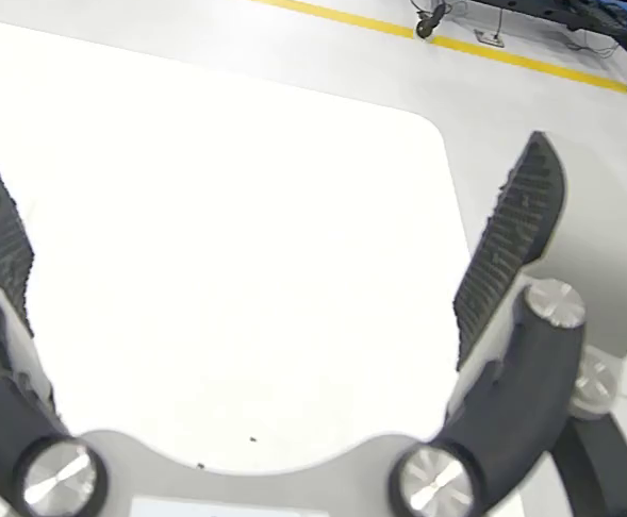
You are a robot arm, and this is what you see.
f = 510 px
depth margin the point at (381, 274) over the point at (56, 223)	0.057m
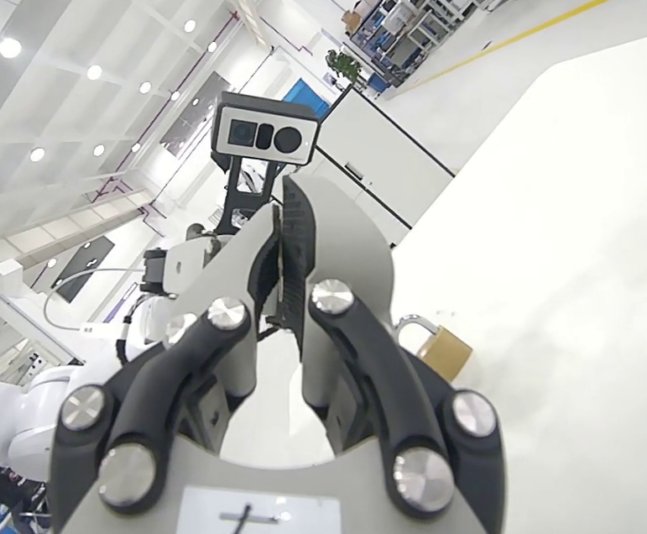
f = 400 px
depth margin the point at (563, 81) over the brass padlock at (442, 351)	0.145m
